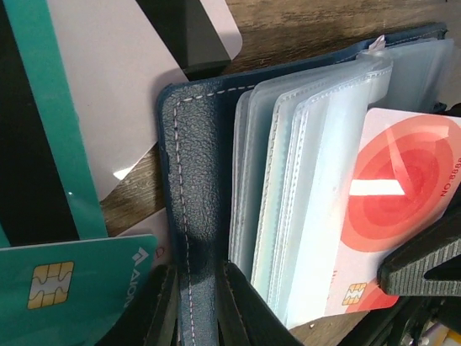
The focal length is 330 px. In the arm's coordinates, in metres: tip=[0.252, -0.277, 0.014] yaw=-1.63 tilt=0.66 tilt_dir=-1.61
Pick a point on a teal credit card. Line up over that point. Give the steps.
Teal credit card: pixel (37, 303)
Where the gripper would land: (195, 281)
Gap right in the picture ≈ -0.040 m
Gap up in the picture ≈ 0.014 m, after correcting for the viewing angle (in raw pixels, the point is below the landing spot)
Picture right, in the arm's axes = (cos(yaw), sin(yaw)) = (cos(-1.63), sin(-1.63)) = (-0.059, -0.998)
Picture up, in the arm's axes = (-sin(yaw), cos(yaw)) = (0.998, -0.059)
Move = gap right × picture right + gap up × picture up = -0.040 × (-0.059, -0.998) + 0.014 × (0.998, -0.059) = (0.016, 0.039) m
New position = tip + move = (0.252, -0.277) + (0.016, 0.039) = (0.268, -0.238) m
Length of the move = √(0.016² + 0.039²) = 0.042 m
Already lined up (within 0.02 m)? 0.042 ≥ 0.02, so no
